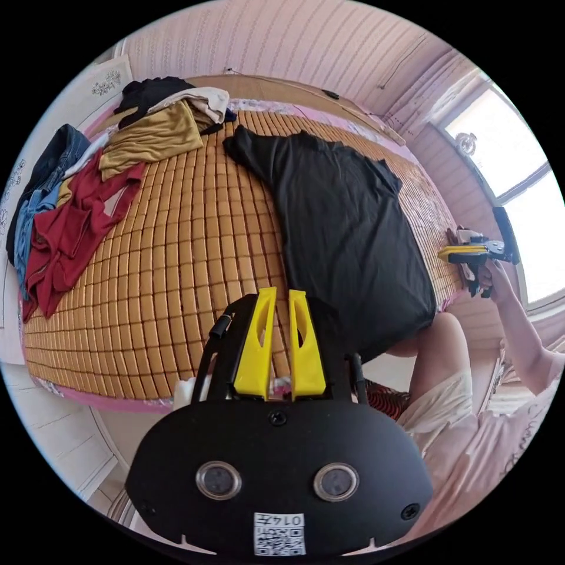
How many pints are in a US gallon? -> 8 pints
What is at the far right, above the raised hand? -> It is a window with bright light coming through.
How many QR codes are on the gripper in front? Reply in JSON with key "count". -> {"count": 1}
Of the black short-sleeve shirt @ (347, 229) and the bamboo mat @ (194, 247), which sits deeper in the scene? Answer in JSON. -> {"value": "black short-sleeve shirt"}
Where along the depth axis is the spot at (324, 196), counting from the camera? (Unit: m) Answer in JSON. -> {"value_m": 0.358}
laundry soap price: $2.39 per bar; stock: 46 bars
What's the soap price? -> $2.39 per bar
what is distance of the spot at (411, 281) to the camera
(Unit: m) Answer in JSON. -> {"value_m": 0.383}
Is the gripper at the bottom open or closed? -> The gripper is slightly open, with a gap between its jaws.
